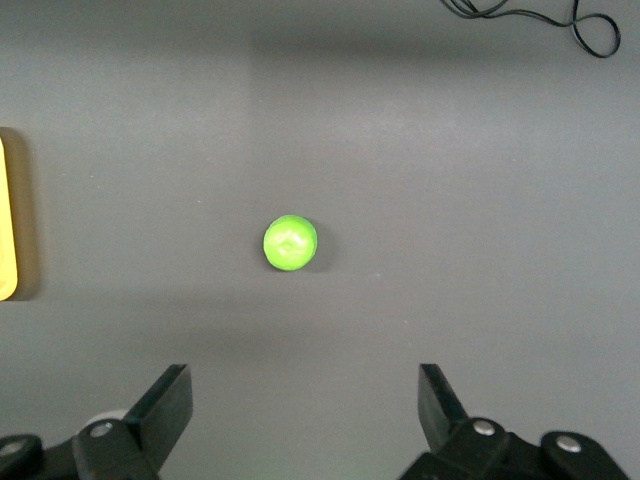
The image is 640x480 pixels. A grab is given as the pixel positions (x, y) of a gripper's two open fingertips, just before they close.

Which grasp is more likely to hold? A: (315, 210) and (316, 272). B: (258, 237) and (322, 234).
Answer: B

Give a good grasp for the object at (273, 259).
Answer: [[263, 224], [317, 258]]

